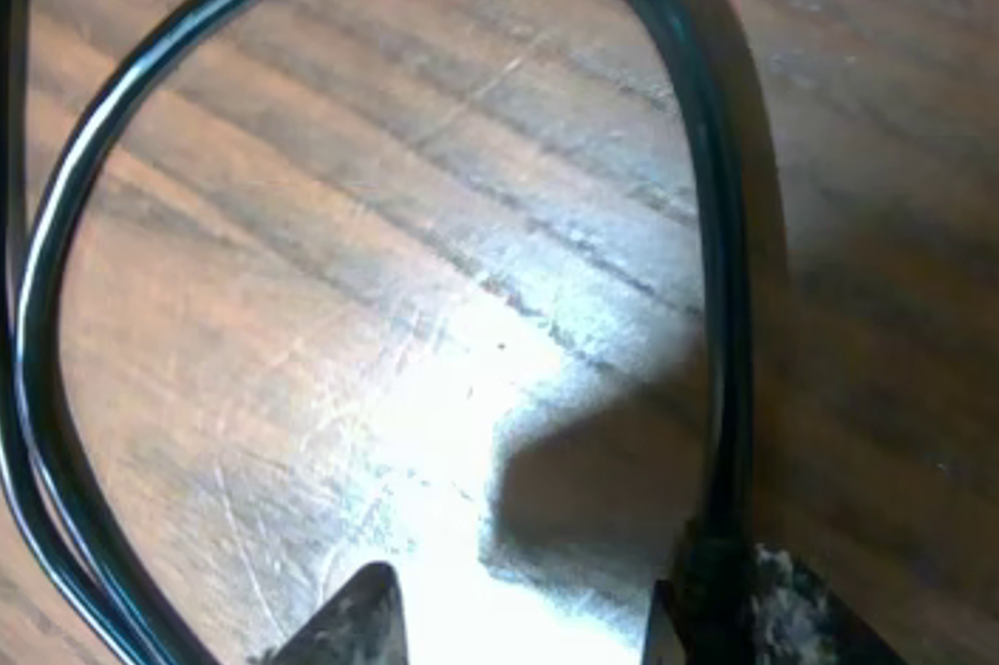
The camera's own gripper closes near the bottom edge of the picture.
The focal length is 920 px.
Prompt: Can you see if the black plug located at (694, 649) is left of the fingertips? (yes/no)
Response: no

